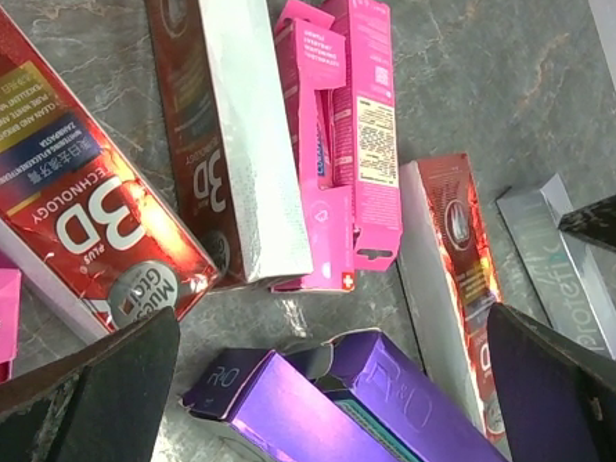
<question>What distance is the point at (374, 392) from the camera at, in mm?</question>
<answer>~283 mm.</answer>
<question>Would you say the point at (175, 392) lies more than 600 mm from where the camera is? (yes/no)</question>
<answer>No.</answer>
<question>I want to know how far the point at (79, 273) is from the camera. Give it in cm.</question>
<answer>~22.1 cm.</answer>
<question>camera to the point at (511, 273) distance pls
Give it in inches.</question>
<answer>~18.1 in.</answer>
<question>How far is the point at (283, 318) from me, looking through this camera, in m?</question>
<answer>~0.316 m.</answer>
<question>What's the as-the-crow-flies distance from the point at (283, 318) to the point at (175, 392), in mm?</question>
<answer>~75 mm.</answer>
